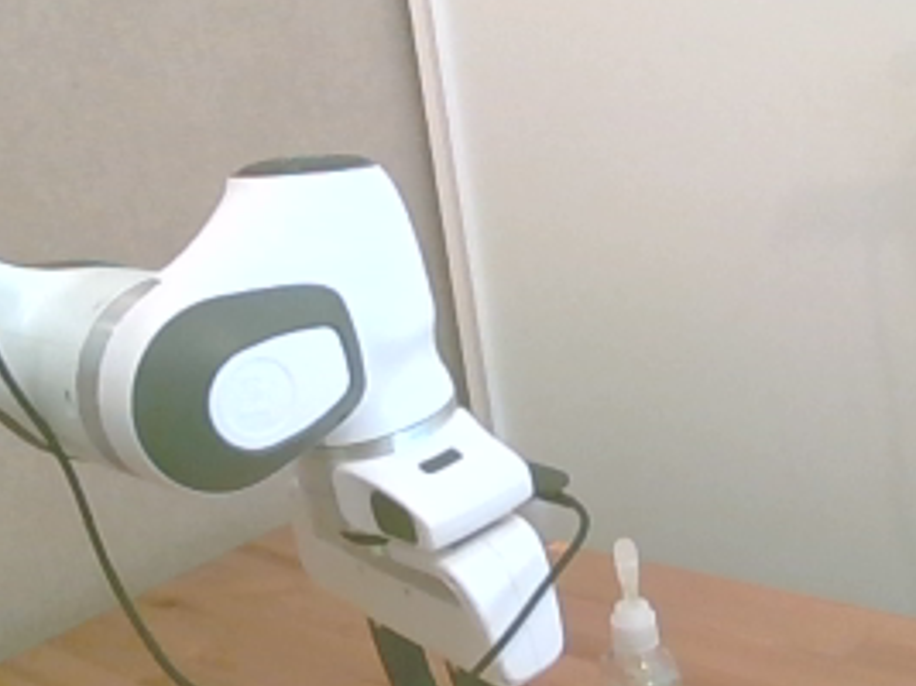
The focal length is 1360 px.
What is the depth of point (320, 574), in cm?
77.1
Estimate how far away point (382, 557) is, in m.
0.703
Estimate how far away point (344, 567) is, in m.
0.741
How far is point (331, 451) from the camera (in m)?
0.647
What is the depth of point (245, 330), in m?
0.566
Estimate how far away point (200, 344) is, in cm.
55.8
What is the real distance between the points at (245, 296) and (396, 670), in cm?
27.2
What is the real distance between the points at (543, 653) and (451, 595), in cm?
5.3
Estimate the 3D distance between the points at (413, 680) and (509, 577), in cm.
16.0
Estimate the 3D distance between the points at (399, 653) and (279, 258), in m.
0.259
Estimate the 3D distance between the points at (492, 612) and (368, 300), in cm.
15.4
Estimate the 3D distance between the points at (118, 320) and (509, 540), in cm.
20.1
